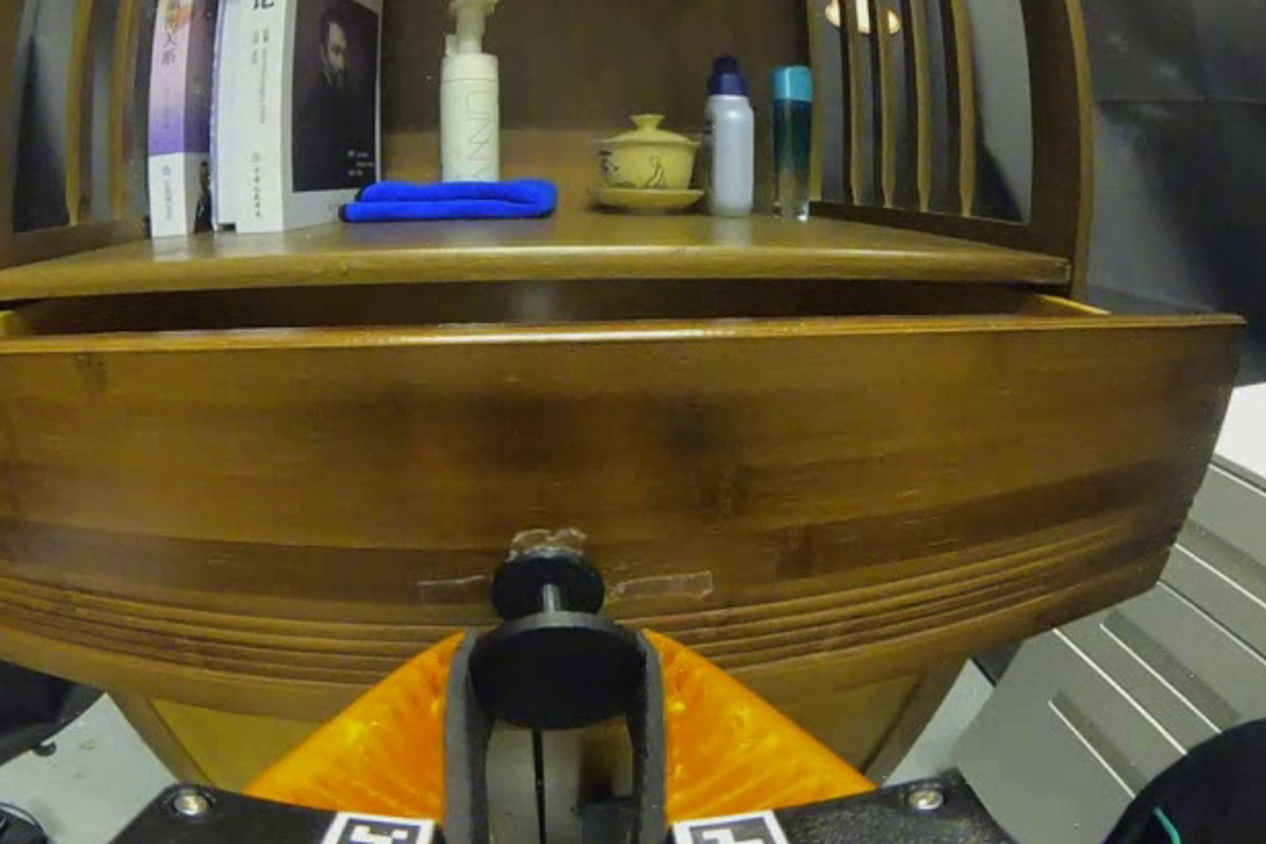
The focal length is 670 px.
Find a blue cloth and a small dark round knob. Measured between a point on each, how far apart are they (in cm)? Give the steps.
Blue cloth: pixel (451, 200), depth ≈ 42.8 cm
Small dark round knob: pixel (550, 637), depth ≈ 11.7 cm
Difference in the image plane ≈ 19.4 cm
Depth difference = 42.8 − 11.7 = 31.1 cm
Straight-line distance = √(difference in the image plane² + depth difference²) = √(19.4² + 31.1²) = 36.7 cm
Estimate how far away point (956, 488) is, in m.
0.153
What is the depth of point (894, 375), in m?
0.142
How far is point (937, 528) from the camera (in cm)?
15.6
